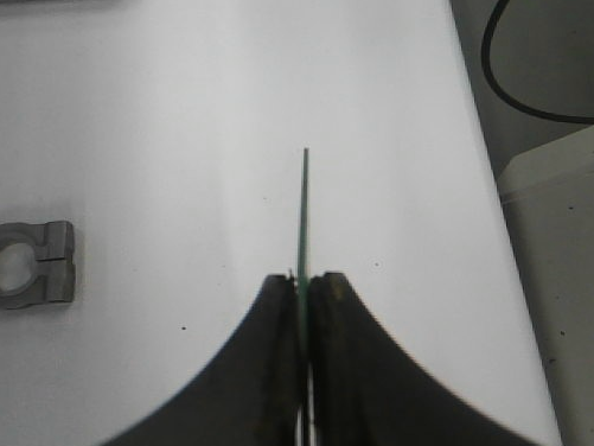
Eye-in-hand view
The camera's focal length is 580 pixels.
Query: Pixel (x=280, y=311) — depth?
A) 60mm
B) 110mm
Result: B)
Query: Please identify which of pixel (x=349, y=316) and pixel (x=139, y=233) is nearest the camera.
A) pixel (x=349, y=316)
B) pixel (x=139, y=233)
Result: A)
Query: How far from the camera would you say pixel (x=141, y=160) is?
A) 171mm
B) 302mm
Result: B)
